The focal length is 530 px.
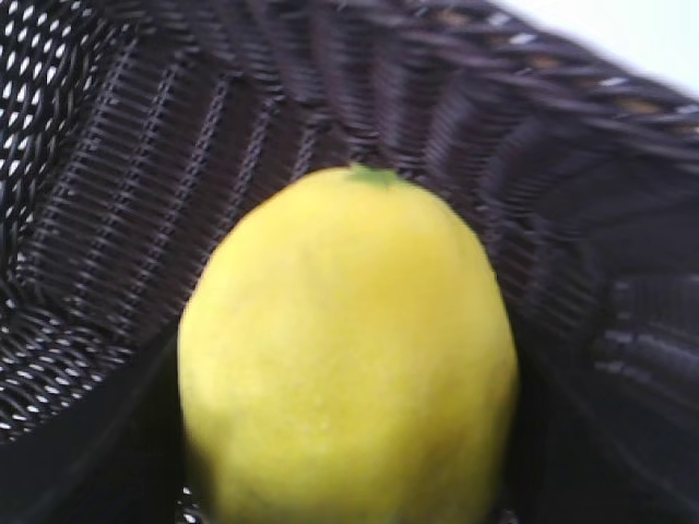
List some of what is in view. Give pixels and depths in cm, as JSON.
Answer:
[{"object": "lemon", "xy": [347, 359], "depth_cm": 7.8}]

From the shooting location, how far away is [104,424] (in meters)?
0.078

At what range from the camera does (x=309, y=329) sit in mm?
78

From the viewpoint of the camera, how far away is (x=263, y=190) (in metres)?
0.231

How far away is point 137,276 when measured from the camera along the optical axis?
0.246m

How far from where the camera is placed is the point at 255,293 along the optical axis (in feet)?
0.270

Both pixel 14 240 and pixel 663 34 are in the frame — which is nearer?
pixel 663 34

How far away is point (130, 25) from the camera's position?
236mm

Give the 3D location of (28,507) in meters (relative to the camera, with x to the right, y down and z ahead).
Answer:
(-0.035, 0.029, 0.059)

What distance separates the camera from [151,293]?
0.804ft

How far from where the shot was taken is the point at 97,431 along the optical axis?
0.249 feet

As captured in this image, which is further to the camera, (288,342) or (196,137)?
(196,137)

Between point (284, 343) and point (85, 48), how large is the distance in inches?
8.64

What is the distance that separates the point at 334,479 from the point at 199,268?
178mm

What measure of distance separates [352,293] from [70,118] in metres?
0.219

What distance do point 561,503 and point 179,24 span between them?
220 millimetres

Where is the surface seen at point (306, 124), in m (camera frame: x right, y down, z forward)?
(-0.019, -0.049, 0.223)

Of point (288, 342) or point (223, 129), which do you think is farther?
point (223, 129)
